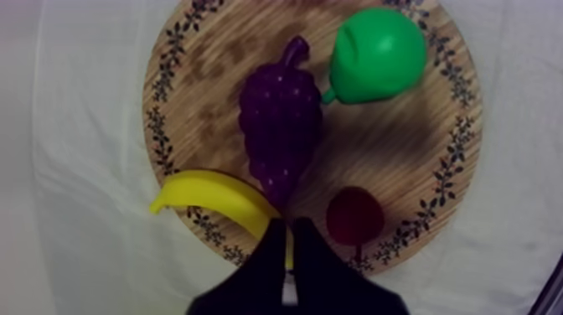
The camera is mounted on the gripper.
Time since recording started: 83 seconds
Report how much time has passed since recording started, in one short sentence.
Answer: 83 seconds have passed since recording started.
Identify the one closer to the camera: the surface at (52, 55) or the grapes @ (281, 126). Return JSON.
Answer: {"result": "grapes @ (281, 126)"}
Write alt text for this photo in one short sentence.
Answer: Colorful toy fruits rest on a round, leaf-patterned board, seen from above with a dark gripper at the bottom.
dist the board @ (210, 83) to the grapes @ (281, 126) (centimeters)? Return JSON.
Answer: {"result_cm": 10.2}
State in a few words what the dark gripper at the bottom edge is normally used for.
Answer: Grasping and holding objects
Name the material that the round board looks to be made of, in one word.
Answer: Wood
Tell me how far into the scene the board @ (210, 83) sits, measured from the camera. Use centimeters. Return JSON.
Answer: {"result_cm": 30.1}
